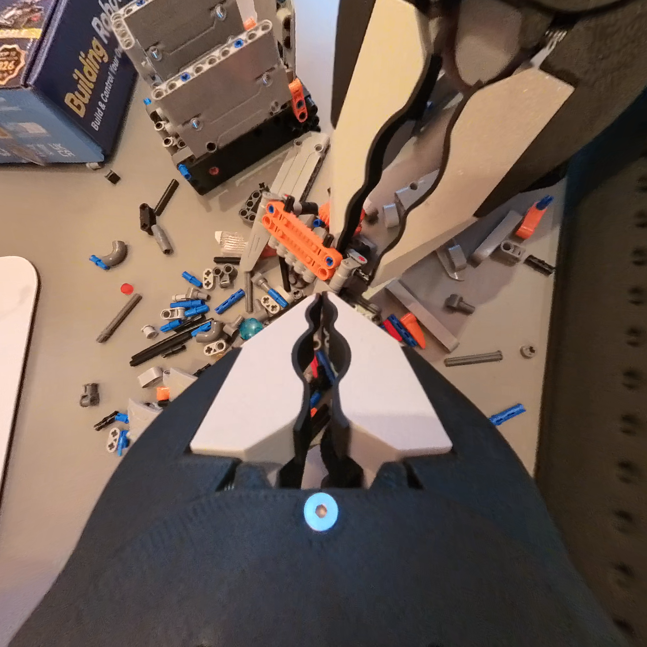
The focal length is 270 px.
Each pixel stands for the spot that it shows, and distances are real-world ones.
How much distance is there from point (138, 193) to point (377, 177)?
20.2 centimetres

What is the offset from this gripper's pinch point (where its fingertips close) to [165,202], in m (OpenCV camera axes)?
(-0.124, -0.079, 0.061)

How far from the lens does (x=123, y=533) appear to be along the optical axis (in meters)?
0.050

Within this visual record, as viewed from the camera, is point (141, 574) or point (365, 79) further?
point (365, 79)

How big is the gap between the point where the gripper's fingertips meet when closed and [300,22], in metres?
0.253

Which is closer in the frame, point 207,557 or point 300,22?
point 207,557

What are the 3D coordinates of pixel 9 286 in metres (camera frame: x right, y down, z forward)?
(-0.249, -0.029, 0.216)

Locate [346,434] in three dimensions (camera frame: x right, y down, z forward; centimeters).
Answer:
(0.6, 2.9, 7.0)

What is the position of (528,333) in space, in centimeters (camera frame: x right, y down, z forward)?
(12.2, 0.6, 16.1)

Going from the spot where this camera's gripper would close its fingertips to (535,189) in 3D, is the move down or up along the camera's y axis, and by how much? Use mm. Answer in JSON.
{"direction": "up", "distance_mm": 71}

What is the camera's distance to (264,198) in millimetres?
159

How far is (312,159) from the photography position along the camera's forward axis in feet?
0.637

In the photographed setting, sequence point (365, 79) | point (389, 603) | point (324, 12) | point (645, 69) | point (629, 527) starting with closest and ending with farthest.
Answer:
point (389, 603) → point (645, 69) → point (365, 79) → point (629, 527) → point (324, 12)

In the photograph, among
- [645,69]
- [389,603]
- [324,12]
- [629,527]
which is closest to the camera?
[389,603]

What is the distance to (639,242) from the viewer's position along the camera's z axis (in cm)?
14.3

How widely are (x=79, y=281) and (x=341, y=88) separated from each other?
23.2cm

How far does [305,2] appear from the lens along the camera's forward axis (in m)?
0.233

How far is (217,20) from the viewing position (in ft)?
0.569

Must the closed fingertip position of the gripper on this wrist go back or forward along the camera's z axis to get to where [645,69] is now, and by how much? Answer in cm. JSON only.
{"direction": "back", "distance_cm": 8.3}

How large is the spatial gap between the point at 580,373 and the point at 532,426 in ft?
0.122

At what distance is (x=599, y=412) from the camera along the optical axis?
13.3 centimetres

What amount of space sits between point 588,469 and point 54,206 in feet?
1.331

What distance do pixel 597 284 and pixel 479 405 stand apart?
3.51 inches

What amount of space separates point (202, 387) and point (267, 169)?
0.616 ft

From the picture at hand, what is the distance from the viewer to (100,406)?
0.190m

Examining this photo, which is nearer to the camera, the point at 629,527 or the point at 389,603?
the point at 389,603

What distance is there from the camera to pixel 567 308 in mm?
151
